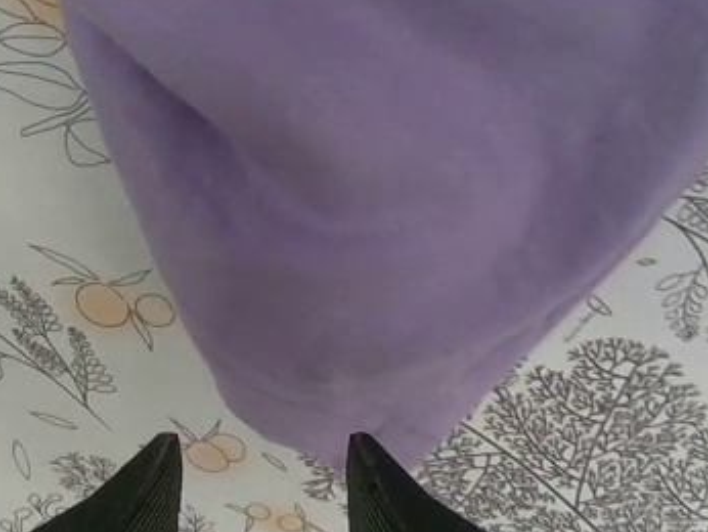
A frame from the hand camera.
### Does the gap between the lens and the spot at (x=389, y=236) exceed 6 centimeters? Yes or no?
yes

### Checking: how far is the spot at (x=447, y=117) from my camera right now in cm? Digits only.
13.0

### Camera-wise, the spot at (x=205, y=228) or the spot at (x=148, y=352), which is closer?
spot at (x=205, y=228)

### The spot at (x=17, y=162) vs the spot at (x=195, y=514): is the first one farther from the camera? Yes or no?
no

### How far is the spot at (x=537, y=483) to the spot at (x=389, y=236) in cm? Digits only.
8.3

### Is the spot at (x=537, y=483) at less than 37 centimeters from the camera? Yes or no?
yes

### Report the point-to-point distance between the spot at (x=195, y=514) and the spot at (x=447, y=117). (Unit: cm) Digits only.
12.2

